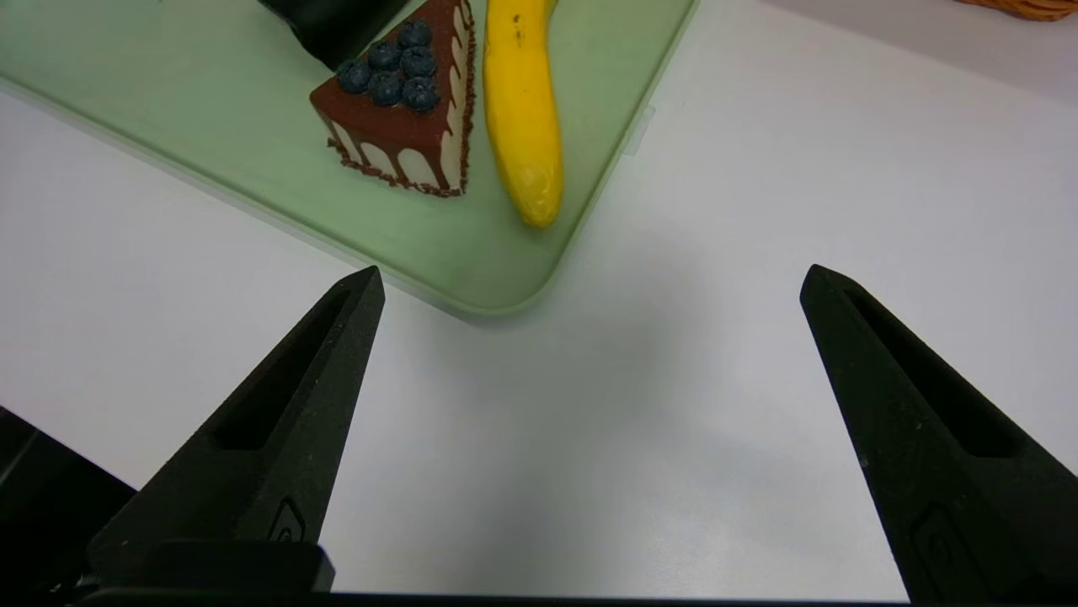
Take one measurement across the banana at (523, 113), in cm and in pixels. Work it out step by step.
Real span: about 3.2 cm
Edge pixels: (486, 115), (556, 112)
Apparent span = sqrt((556 - 486)^2 + (115 - 112)^2) = 70 px
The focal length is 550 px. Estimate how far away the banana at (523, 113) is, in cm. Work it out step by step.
Distance = focal length * real span / apparent span = 550 * 3.2 / 70 = 25.1 cm
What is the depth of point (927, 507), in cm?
7.5
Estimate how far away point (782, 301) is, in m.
0.255
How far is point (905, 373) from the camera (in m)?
0.084
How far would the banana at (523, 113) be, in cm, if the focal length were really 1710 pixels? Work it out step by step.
Distance = focal length * real span / apparent span = 1710 * 3.2 / 70 = 78.2 cm
